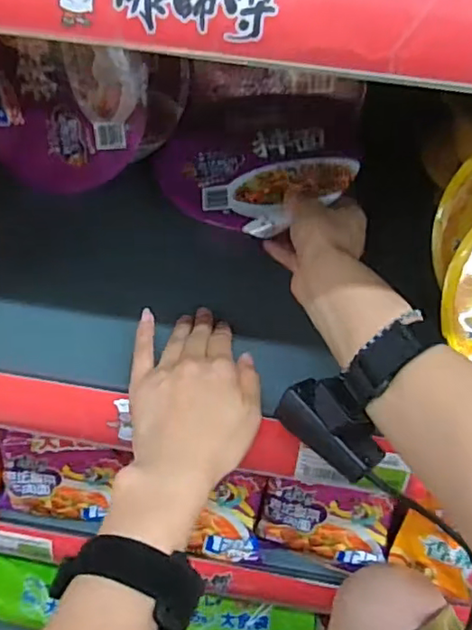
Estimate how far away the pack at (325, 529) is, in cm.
62.3
